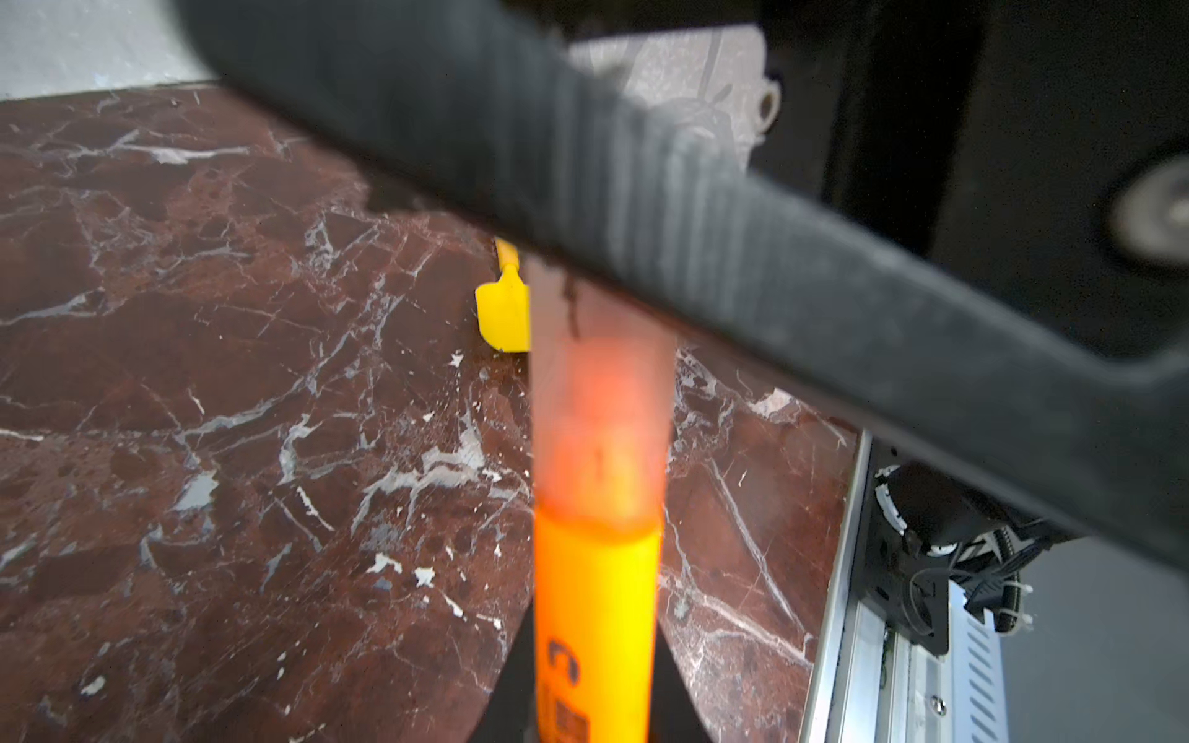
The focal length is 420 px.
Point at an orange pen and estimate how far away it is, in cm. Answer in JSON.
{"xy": [601, 636], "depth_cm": 5.2}
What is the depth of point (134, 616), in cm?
18.5
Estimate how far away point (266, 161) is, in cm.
37.4
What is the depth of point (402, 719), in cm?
19.2
